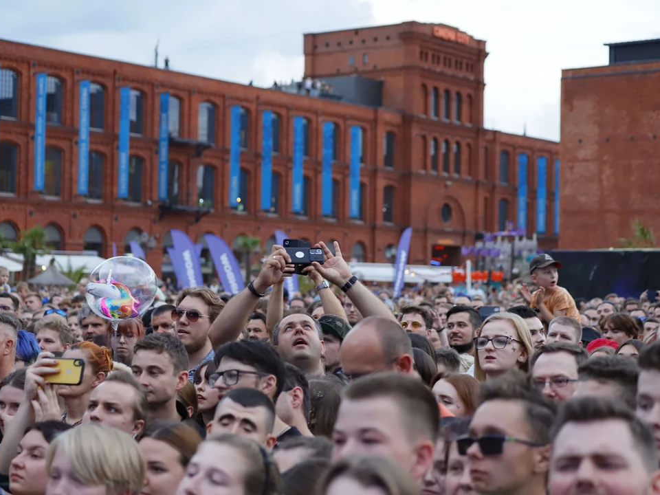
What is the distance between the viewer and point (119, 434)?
4.65 m

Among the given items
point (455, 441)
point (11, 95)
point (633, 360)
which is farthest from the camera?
point (11, 95)

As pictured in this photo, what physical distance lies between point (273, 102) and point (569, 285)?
1399 inches

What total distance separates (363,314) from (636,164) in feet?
129

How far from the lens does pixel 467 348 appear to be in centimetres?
1027

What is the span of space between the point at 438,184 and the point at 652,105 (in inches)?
1156

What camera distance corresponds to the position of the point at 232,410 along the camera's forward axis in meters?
5.08

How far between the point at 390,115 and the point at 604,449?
65706 mm

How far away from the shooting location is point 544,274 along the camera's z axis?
11.1 metres

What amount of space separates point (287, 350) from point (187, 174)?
53538 millimetres

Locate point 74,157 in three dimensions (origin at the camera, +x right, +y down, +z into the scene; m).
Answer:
(-13.17, -4.66, 54.49)

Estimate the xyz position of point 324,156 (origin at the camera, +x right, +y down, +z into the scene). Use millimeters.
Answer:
(-361, -5616, 65249)

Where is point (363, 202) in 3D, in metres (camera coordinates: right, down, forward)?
(2.16, -2.92, 68.71)

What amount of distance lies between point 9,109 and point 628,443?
2055 inches

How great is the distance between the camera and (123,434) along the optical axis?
15.3 feet

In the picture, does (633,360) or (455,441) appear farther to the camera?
(633,360)

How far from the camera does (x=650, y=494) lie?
375cm

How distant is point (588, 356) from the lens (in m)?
6.23

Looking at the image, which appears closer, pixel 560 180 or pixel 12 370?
pixel 12 370

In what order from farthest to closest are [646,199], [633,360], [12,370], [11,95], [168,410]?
[11,95] > [646,199] > [12,370] > [168,410] > [633,360]

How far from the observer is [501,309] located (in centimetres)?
1489

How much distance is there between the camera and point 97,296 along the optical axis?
28.5ft

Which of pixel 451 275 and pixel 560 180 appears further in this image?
pixel 451 275
